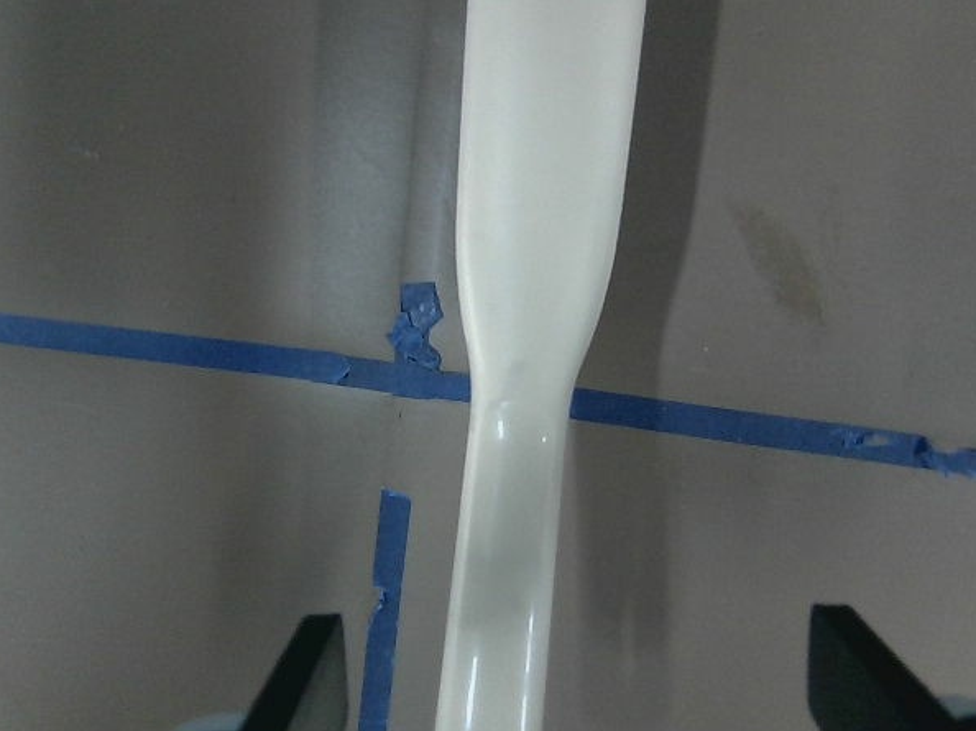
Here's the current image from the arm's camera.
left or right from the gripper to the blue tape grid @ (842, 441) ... right
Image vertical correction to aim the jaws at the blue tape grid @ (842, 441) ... up
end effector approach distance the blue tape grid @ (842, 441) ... 6.7 cm
